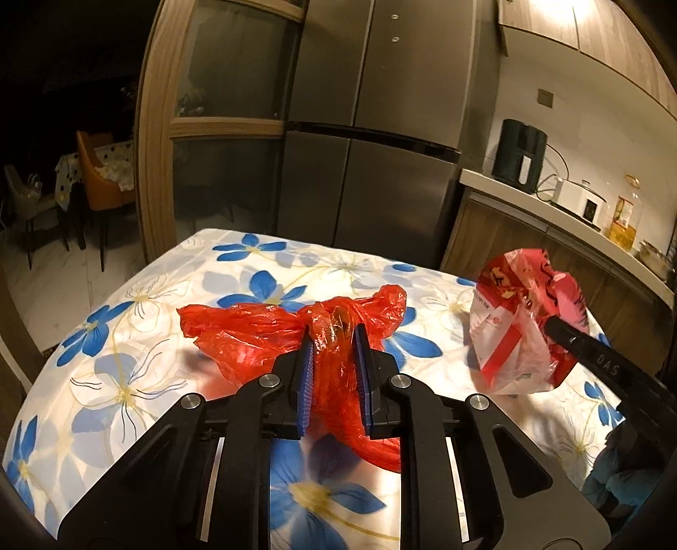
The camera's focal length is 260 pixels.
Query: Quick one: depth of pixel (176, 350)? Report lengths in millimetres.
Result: It's roughly 164 mm from the lens.
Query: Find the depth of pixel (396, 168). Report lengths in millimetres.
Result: I'd say 749 mm.
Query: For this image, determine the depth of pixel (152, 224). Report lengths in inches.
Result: About 29.5 in.
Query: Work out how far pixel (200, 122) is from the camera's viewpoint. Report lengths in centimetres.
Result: 71.9 cm.
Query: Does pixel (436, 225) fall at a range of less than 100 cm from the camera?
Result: yes
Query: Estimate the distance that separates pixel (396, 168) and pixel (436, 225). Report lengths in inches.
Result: approx 8.5 in
